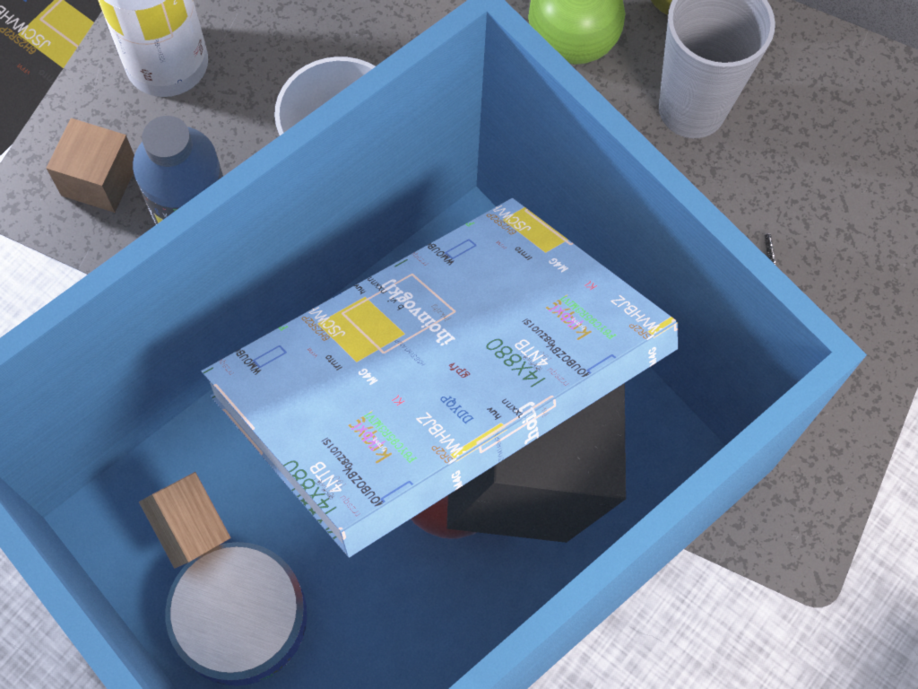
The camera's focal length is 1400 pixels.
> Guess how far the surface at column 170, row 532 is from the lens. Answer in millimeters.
848 millimetres
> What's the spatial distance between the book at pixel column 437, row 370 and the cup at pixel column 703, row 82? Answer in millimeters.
325 millimetres
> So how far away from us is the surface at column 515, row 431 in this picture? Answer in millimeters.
715 millimetres
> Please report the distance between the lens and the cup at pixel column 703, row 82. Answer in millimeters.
942 millimetres
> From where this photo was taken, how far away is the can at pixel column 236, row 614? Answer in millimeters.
860 millimetres
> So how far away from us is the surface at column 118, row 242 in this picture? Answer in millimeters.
989 millimetres
